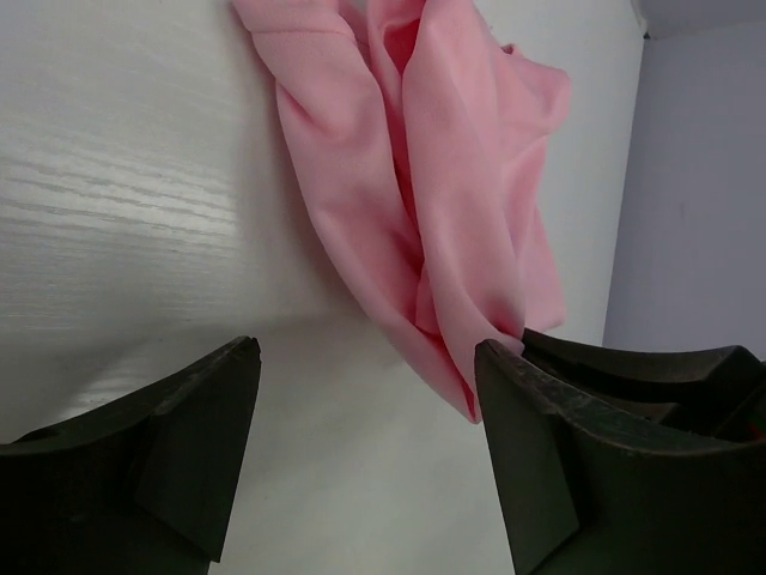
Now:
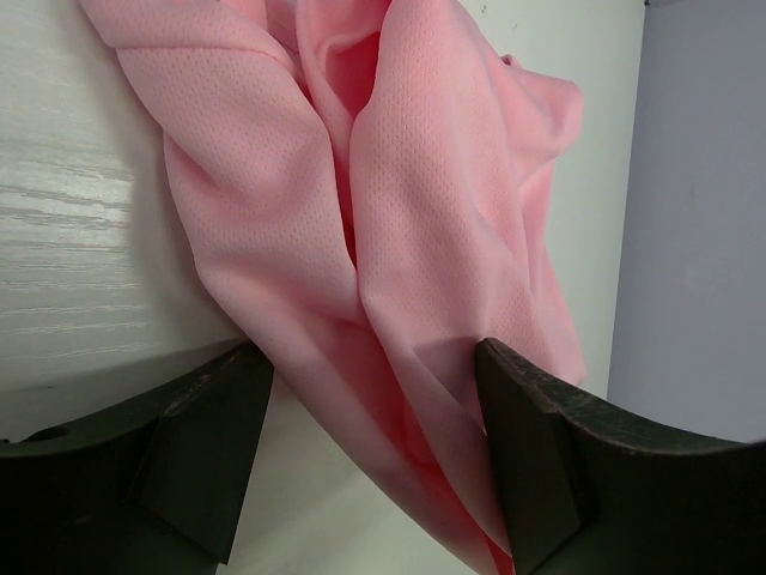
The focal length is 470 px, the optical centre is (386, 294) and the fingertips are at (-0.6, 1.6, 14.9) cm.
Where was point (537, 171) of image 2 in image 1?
[532, 144]
